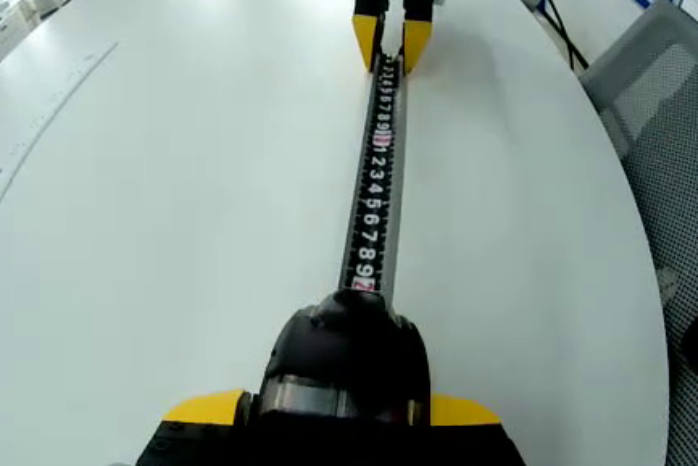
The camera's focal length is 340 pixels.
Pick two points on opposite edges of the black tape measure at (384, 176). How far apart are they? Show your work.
Actual size ≈ 2.6 cm
Endpoints: (359, 173), (400, 179)
Size in the image = √((400 − 359)² + (179 − 173)²) = 41 px
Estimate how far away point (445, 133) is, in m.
0.23
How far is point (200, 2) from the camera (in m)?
0.42
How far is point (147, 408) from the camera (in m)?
0.15
